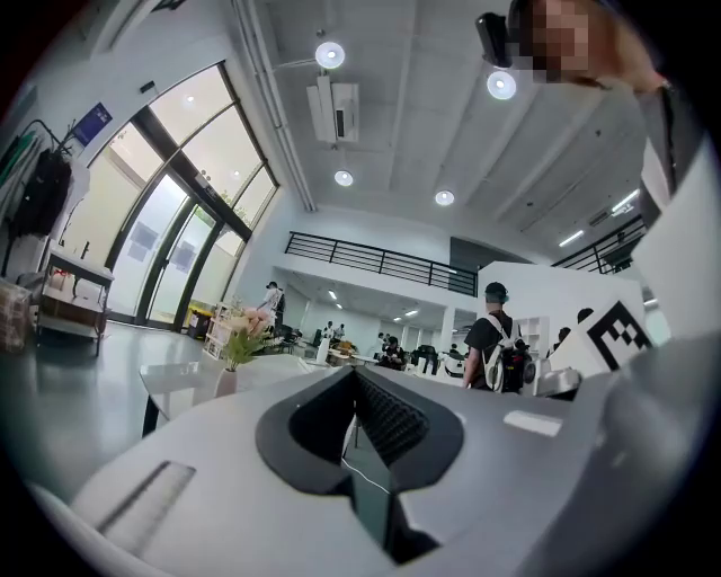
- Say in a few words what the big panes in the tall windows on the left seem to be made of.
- Glass
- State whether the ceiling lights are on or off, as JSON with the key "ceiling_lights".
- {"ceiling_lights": "on"}
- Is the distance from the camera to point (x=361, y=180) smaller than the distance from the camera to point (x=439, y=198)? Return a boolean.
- False
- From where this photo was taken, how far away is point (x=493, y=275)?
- Approximately 13.1ft.
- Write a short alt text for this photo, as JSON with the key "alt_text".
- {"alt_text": "Fisheye view past a gripper's black jaws into a bright, high-ceilinged workspace with people, tables and tall windows"}
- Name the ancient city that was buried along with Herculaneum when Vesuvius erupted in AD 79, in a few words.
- Pompeii
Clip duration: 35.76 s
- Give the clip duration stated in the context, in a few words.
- 35.76 s
